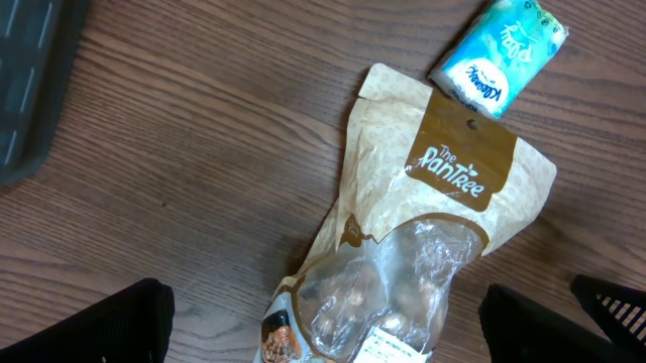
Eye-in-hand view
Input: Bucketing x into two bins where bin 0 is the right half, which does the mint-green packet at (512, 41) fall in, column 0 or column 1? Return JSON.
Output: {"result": "column 0"}
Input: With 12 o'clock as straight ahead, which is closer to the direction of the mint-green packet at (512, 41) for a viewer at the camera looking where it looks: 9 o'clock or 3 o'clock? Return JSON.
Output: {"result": "3 o'clock"}
